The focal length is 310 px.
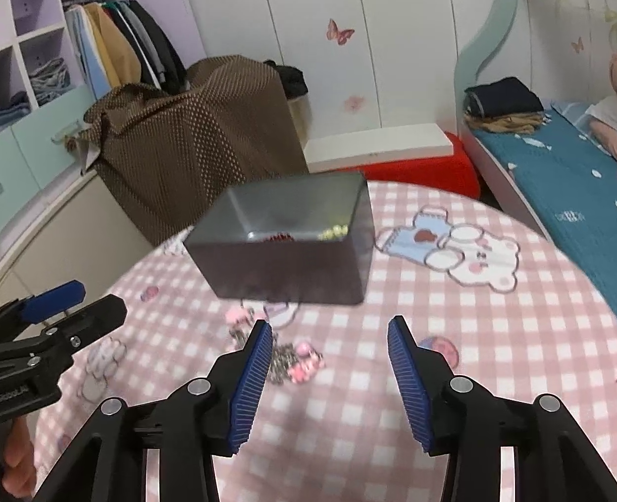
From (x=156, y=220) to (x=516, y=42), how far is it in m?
1.71

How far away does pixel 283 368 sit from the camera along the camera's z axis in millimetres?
210

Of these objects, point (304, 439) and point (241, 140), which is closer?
point (304, 439)

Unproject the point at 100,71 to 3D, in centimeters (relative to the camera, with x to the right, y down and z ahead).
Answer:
(-75.8, -63.9, 76.7)

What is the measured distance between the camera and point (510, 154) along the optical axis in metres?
0.87

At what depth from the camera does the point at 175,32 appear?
1.08 metres

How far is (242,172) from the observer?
30.28 inches

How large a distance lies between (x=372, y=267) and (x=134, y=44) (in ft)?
4.25

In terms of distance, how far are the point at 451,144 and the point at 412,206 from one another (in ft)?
3.18

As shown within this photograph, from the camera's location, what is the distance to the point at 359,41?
1121 millimetres

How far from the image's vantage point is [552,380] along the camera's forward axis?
139 mm

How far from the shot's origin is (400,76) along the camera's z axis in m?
1.20

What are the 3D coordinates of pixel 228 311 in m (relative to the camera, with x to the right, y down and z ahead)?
(-0.072, 0.053, 0.264)

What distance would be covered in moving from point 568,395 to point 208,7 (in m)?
1.67

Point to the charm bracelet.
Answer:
[292, 359]

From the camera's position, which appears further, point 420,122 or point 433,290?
point 420,122

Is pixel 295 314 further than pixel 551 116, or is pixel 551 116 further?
pixel 551 116

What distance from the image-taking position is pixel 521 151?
0.87 meters

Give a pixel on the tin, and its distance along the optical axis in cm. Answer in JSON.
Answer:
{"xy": [282, 267], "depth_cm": 22.7}
